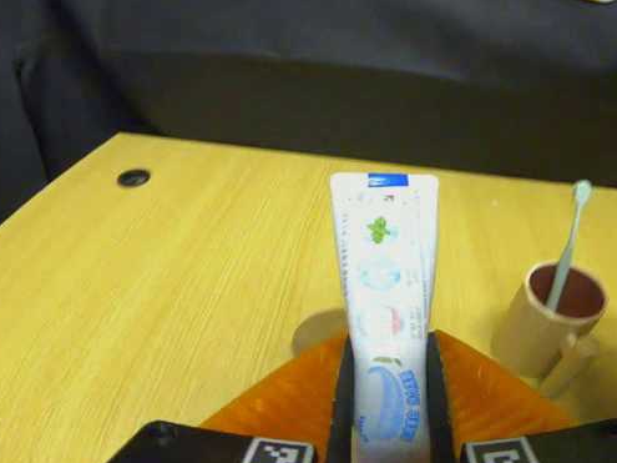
depth of the toothbrush at (x=559, y=283)
Give it in centimeters. Close to 25.9 centimetres.
Which is at less depth: the surface at (x=439, y=449) or the wooden table at (x=137, y=307)? Closer: the surface at (x=439, y=449)
So how far away from us is the surface at (x=216, y=250) in this picture in centimeters? About 43.3 centimetres.
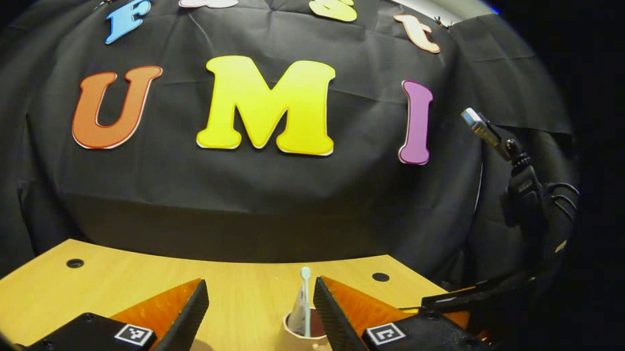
depth of the surface at (x=333, y=34)
Give it in centimeters. Close to 58.0 centimetres.
Which is at less depth: the surface at (x=144, y=189) or the surface at (x=322, y=251)? Closer: the surface at (x=144, y=189)
So how far away from us is the surface at (x=317, y=236) in this picture in centimeters? About 57.6 centimetres.
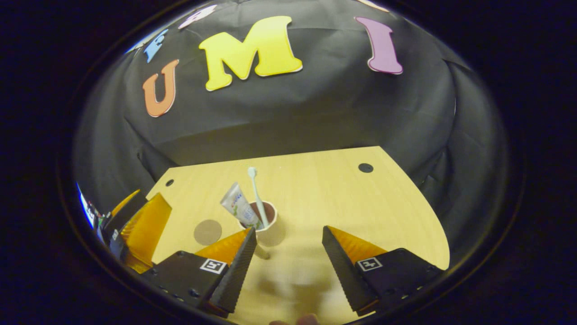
depth of the desktop at (x=343, y=198)
Give it in centimeters. Close to 37.2 centimetres.
Which is at less depth: the coaster at (x=207, y=232) or the surface at (x=329, y=243)? Closer: the surface at (x=329, y=243)
So how far away from us is the cup at (x=272, y=228) in this picture in centimeters? About 23.5 centimetres.
